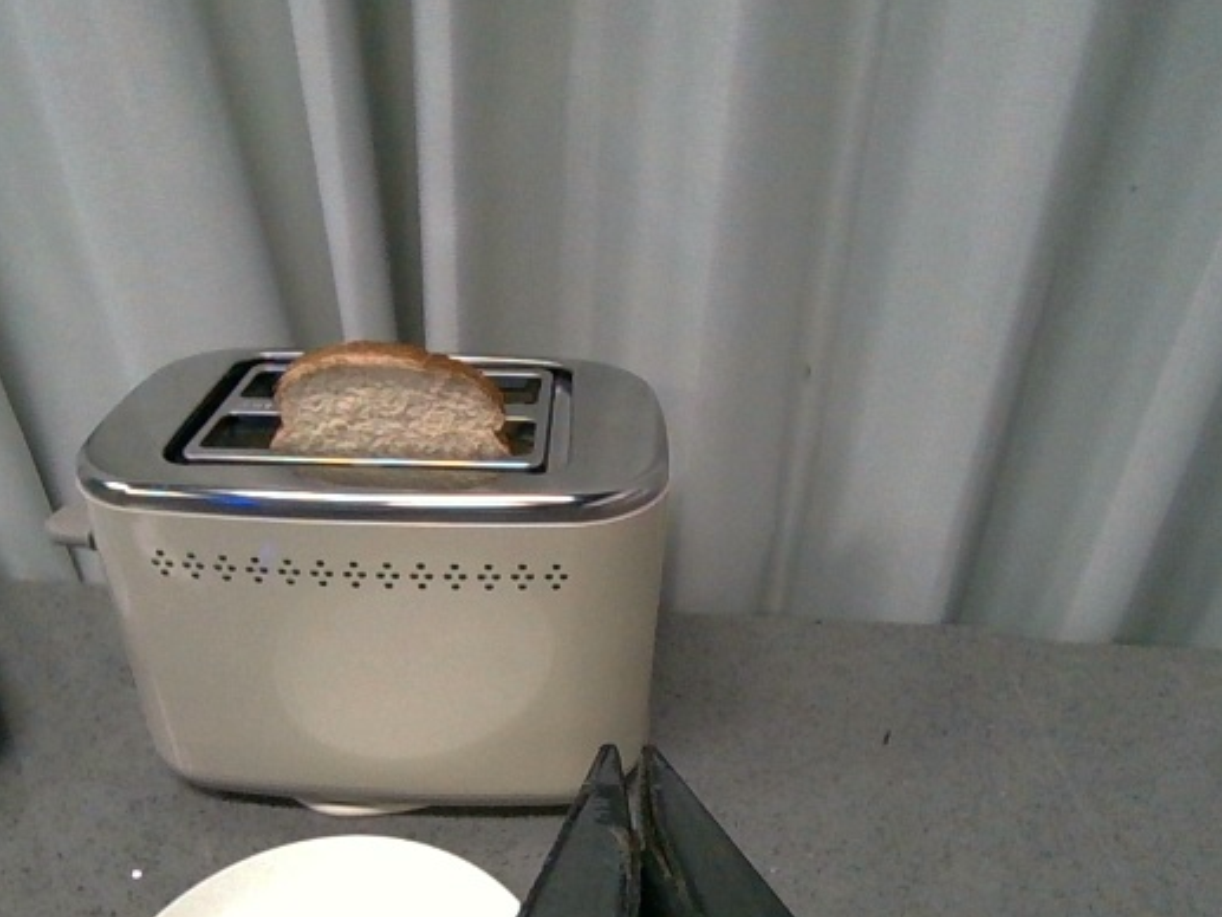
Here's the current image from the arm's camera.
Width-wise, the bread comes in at 0.047 m.
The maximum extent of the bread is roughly 0.090 m.
